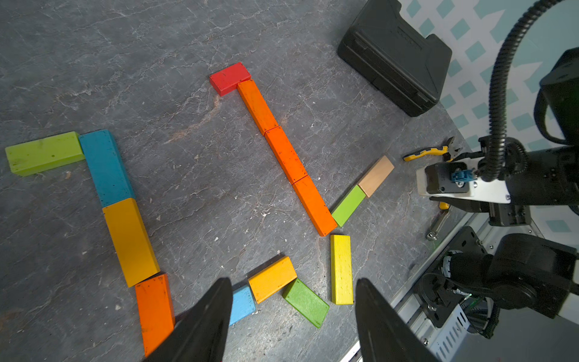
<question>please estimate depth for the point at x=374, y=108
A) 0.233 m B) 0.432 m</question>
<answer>B)</answer>
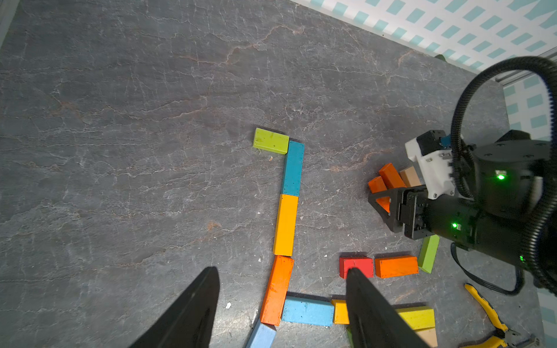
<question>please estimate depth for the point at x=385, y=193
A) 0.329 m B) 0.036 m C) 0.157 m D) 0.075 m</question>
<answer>A)</answer>
